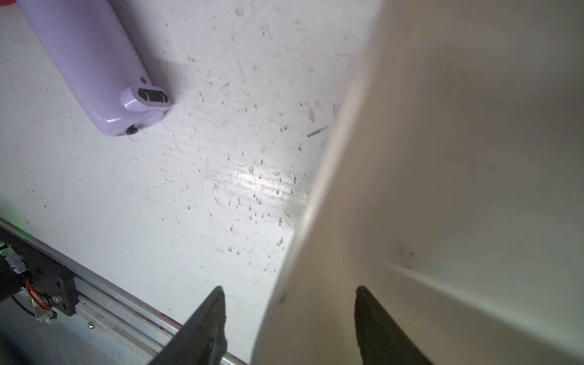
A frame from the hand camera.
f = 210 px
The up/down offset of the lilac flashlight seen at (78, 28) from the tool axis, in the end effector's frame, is 4.1 inches up.
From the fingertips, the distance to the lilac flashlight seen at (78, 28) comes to 6.1 inches.
